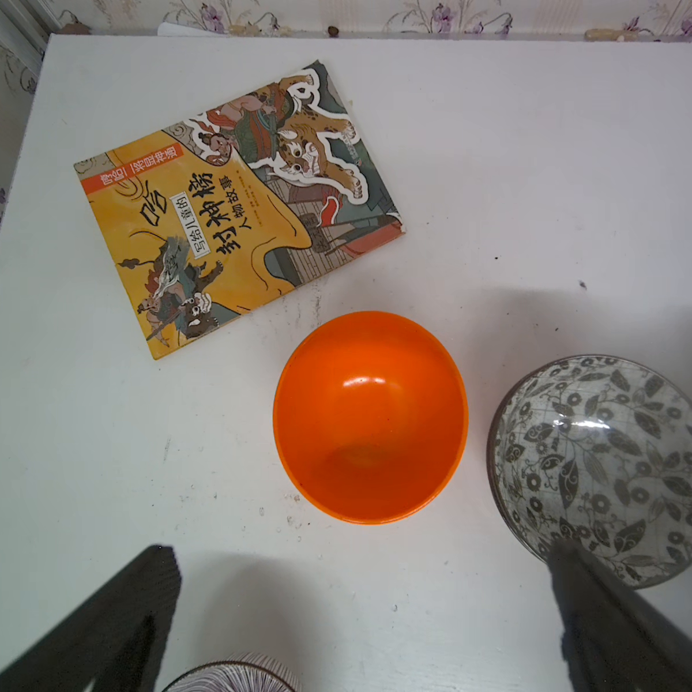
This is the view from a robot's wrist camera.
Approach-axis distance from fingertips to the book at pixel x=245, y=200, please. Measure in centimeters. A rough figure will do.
28 cm.
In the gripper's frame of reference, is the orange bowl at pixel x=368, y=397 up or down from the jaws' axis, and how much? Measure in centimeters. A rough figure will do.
For the arm to point straight at the orange bowl at pixel x=368, y=397, its up/down shift in gripper coordinates is 7 cm down.
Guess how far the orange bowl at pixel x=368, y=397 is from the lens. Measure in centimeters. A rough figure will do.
The orange bowl at pixel x=368, y=397 sits about 27 cm away.
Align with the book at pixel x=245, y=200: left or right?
Confirmed: left.
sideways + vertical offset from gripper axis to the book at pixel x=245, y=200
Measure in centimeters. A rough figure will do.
The in-plane displacement from the gripper axis to the book at pixel x=245, y=200 amounts to 10 cm left and 4 cm up.
